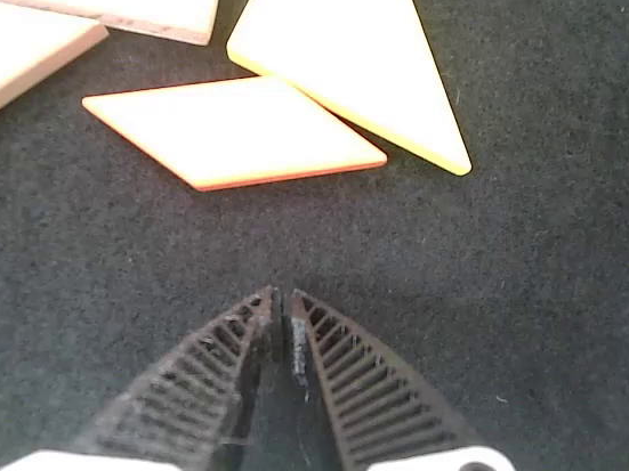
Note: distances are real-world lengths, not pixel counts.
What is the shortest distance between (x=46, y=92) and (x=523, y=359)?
5.49 inches

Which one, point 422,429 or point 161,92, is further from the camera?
point 161,92

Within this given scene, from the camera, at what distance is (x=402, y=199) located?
0.447ft

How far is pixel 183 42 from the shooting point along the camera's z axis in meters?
0.133

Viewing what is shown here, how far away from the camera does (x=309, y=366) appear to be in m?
0.108

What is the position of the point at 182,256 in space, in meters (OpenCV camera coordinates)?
(-0.033, 0.005, 0.130)

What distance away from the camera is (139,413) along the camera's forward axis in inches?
3.35

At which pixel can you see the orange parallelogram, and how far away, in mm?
[231, 129], 125 mm

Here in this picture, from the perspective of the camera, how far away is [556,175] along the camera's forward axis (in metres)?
0.141

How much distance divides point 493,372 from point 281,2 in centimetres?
10.9

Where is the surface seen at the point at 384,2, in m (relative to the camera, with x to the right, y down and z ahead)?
(0.018, -0.060, 0.133)

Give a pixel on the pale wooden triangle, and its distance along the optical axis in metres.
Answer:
[5,49], 0.123 metres

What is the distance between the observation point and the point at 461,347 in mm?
135

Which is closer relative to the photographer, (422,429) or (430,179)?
(422,429)

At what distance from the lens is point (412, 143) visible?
5.16 inches

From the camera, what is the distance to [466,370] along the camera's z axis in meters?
0.135

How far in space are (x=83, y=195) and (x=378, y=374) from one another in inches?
3.31

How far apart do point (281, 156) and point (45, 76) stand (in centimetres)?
6.1
